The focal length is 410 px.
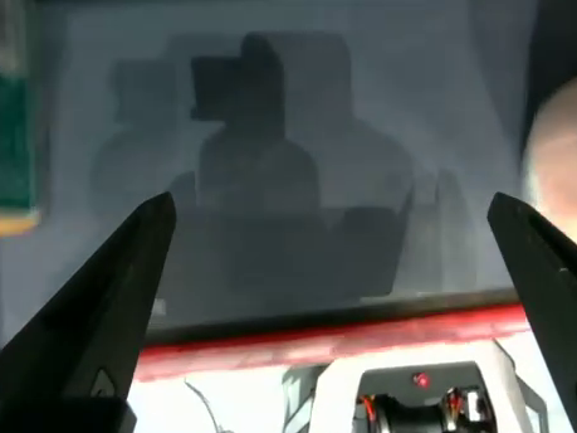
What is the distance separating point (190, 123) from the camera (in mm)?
168

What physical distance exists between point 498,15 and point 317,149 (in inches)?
3.98

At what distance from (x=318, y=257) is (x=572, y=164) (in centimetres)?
9.5

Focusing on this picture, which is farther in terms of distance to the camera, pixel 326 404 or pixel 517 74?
pixel 326 404

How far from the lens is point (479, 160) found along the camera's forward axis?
0.562 feet

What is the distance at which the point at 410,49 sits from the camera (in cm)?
17.5

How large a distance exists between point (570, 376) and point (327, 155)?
0.111 metres

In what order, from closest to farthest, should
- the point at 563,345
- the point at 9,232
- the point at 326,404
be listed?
the point at 563,345
the point at 9,232
the point at 326,404

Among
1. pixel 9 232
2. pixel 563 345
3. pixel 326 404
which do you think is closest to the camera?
pixel 563 345

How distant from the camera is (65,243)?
0.524ft

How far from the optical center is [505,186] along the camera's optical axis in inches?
6.70

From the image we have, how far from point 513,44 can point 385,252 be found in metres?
0.108

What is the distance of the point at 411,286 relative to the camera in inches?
6.42

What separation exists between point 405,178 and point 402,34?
0.062 metres

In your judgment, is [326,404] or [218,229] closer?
[218,229]

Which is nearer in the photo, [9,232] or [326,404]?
[9,232]

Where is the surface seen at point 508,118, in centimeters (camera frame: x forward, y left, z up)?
(17.4, -9.4, 4.2)

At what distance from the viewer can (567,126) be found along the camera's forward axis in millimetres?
140

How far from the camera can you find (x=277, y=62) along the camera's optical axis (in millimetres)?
173

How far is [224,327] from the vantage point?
16.0 cm

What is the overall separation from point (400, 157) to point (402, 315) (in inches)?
2.52

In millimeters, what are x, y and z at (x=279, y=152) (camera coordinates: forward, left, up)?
(168, 4, 26)

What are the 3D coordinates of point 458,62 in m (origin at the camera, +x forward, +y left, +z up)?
(0.176, -0.073, 0.066)
